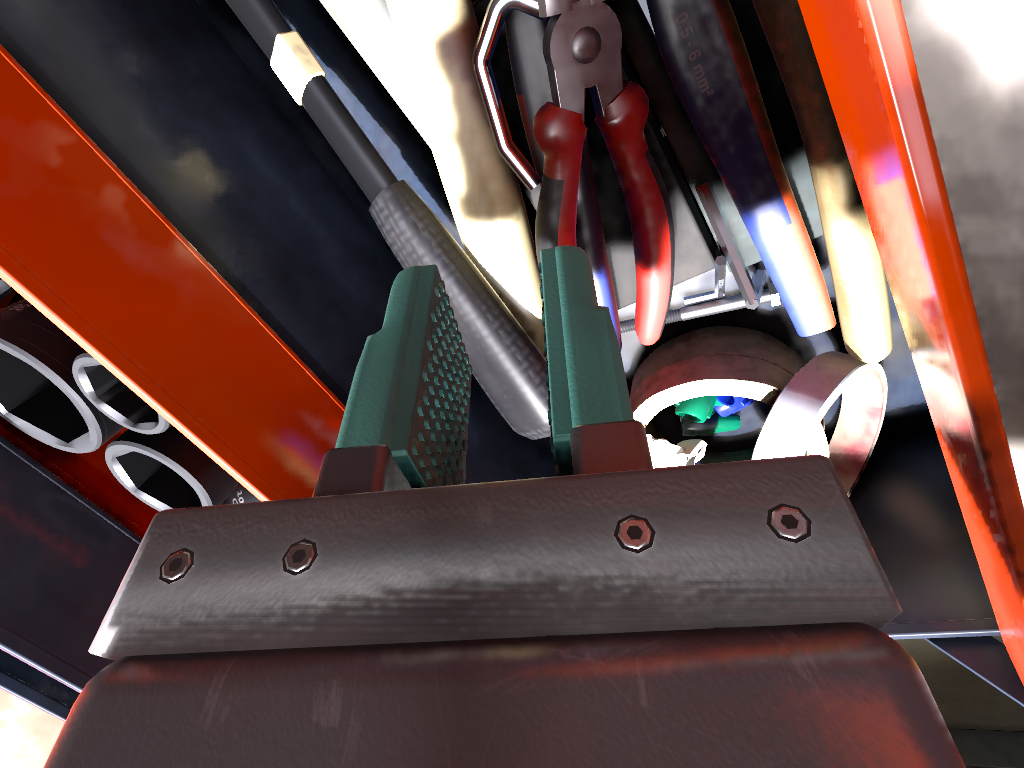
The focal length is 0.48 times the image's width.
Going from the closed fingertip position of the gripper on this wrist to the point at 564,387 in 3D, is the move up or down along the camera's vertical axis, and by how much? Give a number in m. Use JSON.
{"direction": "down", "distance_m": 0.018}

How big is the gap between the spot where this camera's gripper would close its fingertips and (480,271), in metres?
0.078

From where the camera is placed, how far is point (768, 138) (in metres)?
0.155

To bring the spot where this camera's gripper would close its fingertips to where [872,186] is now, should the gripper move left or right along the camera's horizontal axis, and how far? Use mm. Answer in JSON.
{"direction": "right", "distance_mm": 63}

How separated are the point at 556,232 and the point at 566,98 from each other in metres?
0.040

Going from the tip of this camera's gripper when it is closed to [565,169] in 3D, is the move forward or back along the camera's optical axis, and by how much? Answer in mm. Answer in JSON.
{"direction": "forward", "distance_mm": 32}

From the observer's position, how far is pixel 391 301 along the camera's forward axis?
0.110 m

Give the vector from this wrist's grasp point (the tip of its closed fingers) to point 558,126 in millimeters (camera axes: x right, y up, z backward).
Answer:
(17, 60, -23)

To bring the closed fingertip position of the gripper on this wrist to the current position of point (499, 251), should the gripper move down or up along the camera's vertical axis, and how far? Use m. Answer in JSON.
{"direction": "up", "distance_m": 0.033}

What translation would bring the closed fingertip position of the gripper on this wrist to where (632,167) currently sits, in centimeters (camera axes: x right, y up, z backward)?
(4.2, 5.3, -3.6)

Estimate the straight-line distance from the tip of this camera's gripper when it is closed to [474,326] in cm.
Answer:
6.7

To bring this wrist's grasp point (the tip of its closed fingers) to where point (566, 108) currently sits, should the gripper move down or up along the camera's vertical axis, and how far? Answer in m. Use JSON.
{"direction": "up", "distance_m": 0.066}

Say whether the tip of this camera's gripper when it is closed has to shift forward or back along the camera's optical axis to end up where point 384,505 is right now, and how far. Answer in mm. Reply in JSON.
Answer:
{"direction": "back", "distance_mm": 61}

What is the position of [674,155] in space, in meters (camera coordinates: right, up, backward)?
(0.063, 0.088, -0.197)

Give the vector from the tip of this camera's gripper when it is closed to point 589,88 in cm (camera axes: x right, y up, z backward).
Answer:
(2.7, 7.5, -2.8)

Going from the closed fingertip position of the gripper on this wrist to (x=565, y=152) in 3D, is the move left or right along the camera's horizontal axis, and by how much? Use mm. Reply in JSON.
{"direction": "right", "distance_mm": 19}

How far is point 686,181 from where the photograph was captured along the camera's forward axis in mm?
201

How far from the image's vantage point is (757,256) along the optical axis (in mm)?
192
